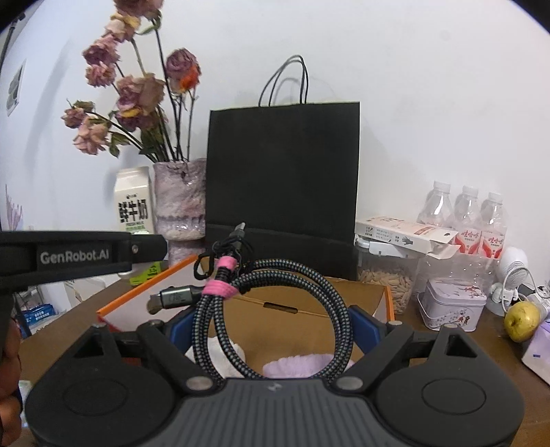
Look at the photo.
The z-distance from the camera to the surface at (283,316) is 0.397 meters.
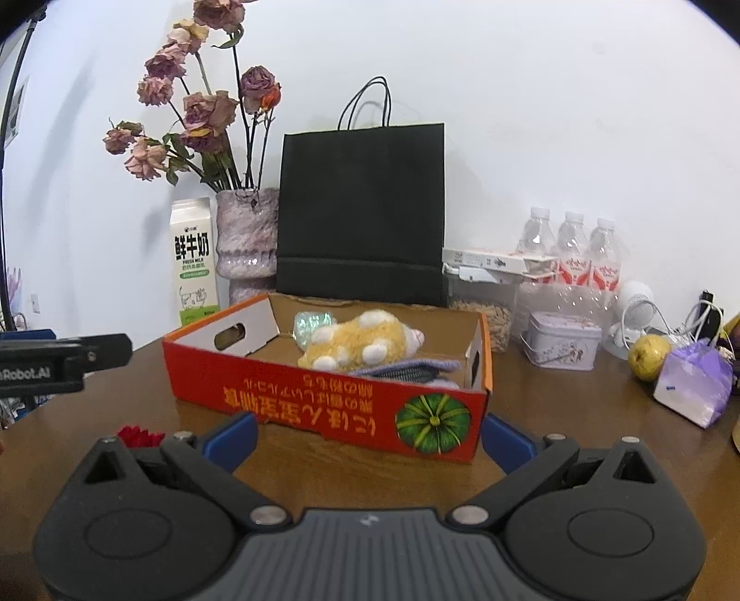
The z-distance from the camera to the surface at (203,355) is 0.303 meters.
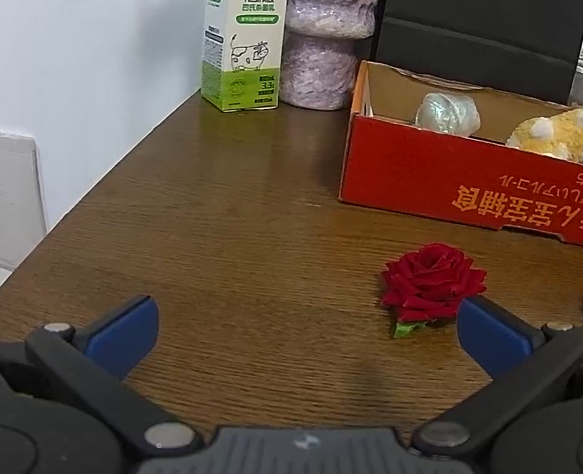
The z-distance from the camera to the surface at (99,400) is 0.071 meters.
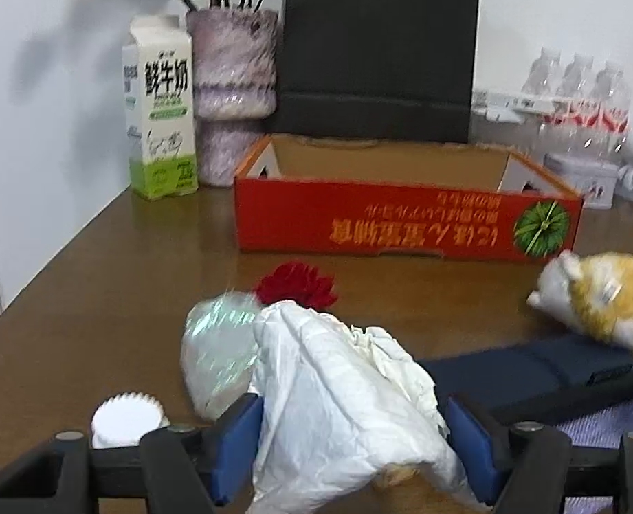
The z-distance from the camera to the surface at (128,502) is 0.205 meters.
